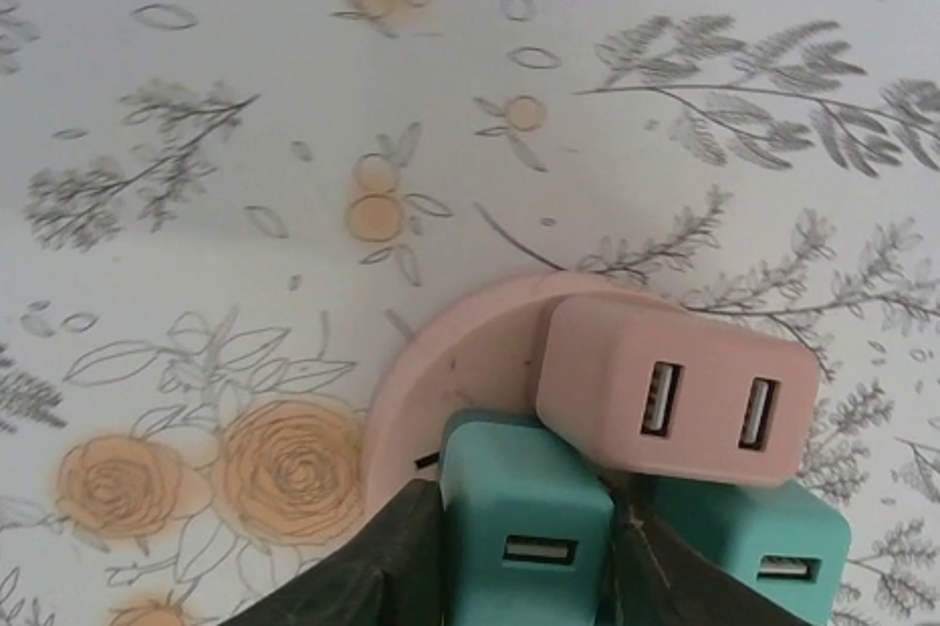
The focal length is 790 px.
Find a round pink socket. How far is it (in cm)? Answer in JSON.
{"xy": [475, 358], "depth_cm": 18.0}
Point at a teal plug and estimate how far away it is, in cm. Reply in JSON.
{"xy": [529, 511], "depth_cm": 12.9}
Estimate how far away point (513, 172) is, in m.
0.188
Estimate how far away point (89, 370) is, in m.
0.180
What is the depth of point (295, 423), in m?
0.193
